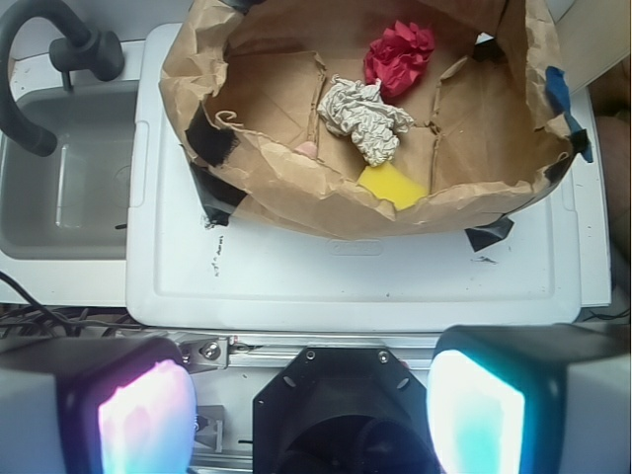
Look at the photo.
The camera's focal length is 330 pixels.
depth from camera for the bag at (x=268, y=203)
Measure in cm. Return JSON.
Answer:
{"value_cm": 19.0}
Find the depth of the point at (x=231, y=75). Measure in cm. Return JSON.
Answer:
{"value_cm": 30.2}
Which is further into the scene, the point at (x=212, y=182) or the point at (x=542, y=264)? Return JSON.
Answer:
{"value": "point at (x=542, y=264)"}
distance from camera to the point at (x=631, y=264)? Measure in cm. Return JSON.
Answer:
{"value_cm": 28.8}
